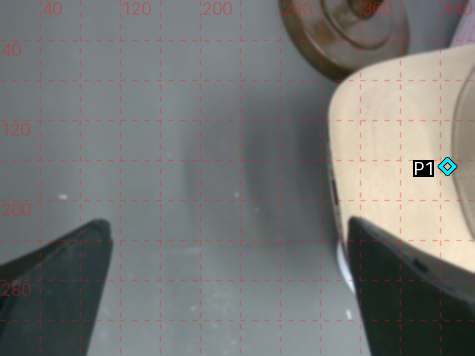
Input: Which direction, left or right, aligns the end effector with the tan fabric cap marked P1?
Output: right
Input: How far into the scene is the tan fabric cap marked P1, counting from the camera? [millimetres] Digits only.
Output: 232
